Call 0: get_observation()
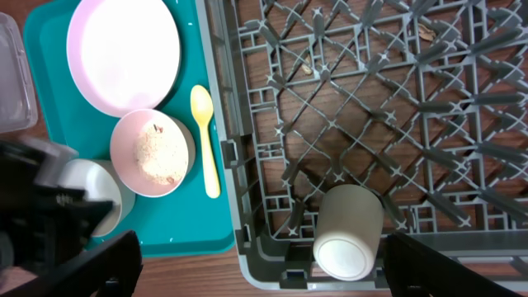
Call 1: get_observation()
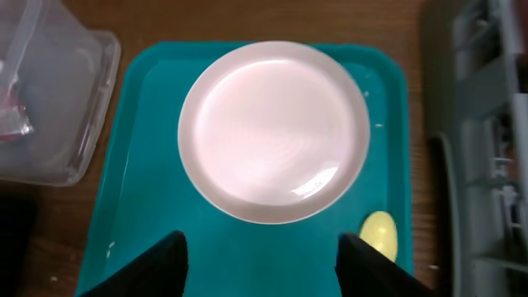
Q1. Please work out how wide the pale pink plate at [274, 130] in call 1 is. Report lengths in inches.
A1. 7.4 in

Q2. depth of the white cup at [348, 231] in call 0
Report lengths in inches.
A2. 9.8 in

